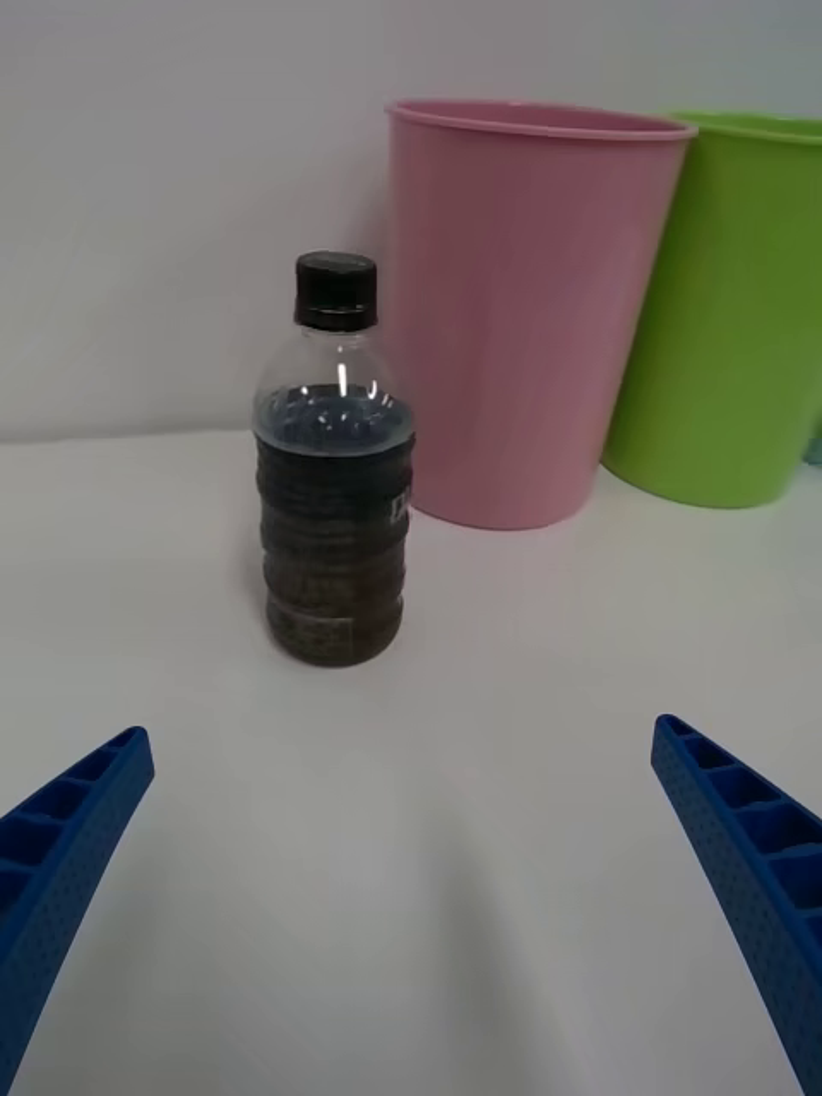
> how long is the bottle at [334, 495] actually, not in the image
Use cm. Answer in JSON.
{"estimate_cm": 18.1}
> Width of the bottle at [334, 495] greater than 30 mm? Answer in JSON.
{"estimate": true}
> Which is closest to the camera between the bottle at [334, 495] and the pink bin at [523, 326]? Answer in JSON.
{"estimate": "bottle"}
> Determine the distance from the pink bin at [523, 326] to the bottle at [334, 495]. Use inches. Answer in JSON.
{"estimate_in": 6.1}
